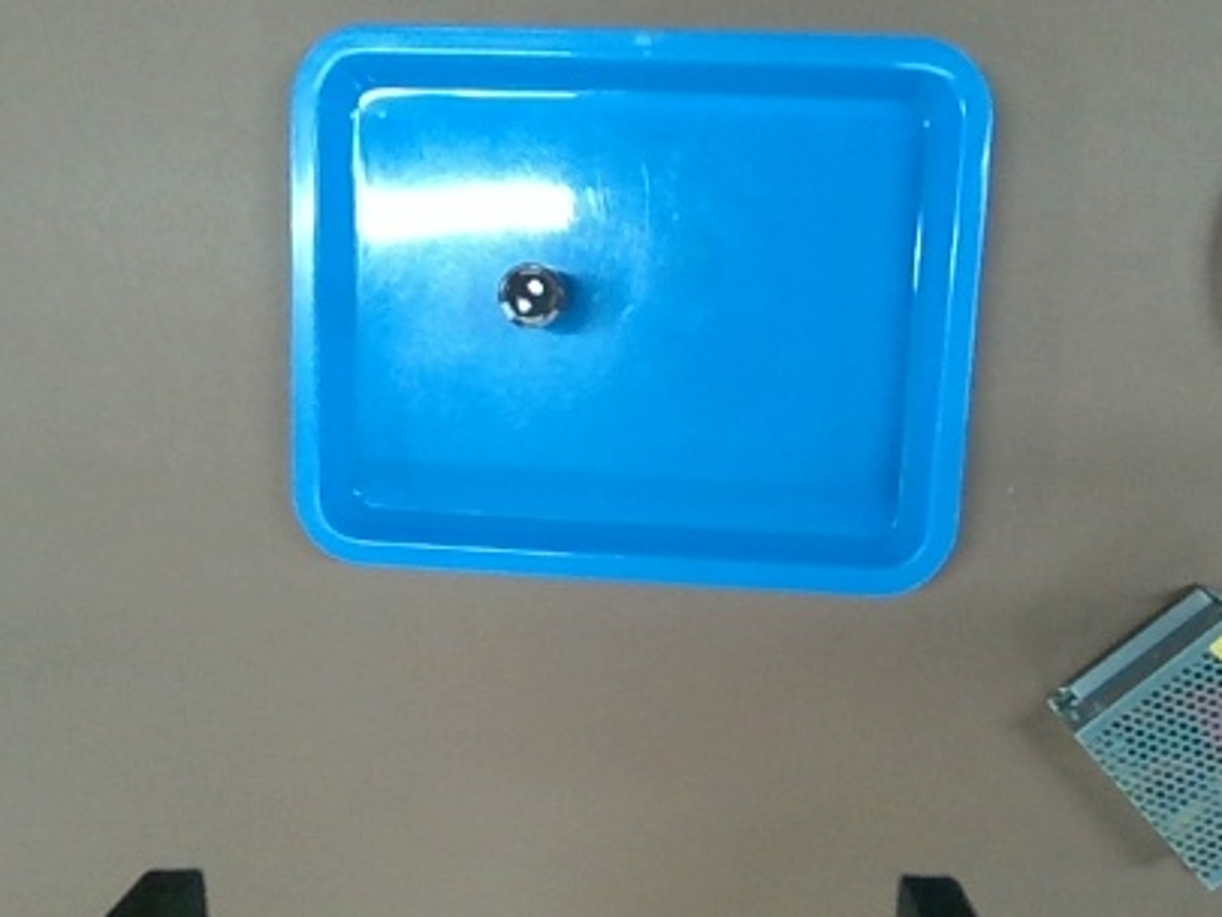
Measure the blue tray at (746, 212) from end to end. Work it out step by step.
Real size ≈ 33.1 cm
Edges: (294, 299), (973, 318)
Size in the image = √((973 - 294)² + (318 - 299)²) = 679 px
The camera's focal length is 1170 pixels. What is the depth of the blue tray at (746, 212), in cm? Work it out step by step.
Depth = focal length × real size / size in the image = 1170 × 33.1 / 679 = 57.0 cm
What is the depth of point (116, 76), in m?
0.594
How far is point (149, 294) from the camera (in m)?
0.612
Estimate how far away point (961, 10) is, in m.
0.558
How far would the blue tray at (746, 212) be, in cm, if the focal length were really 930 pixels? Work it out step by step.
Depth = focal length × real size / size in the image = 930 × 33.1 / 679 = 45.3 cm
